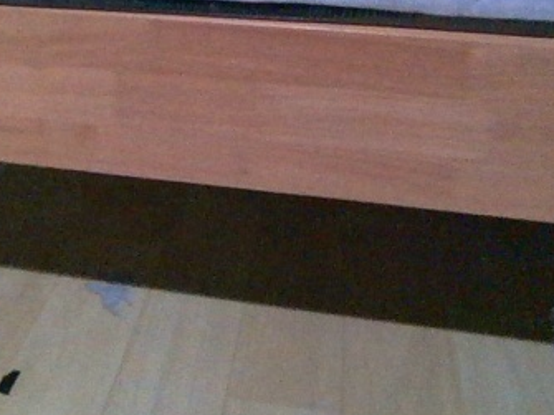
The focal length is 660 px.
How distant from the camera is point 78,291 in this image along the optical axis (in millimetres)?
861

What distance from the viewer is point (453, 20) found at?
540mm

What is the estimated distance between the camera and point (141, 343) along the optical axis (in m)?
0.801

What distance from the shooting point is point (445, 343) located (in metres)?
0.828

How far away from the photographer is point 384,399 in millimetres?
756

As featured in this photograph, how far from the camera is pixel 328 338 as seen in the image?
32.53 inches

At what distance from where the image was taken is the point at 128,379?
29.83 inches

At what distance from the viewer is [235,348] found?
2.638 ft

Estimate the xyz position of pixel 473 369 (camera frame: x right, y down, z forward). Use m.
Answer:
(0.225, 0.186, 0.797)

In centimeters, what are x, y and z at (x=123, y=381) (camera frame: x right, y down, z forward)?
(-17.7, 19.9, 75.5)

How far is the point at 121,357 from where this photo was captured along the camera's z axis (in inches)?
30.76

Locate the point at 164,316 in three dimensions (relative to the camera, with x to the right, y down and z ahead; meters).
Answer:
(-0.144, 0.138, 0.837)
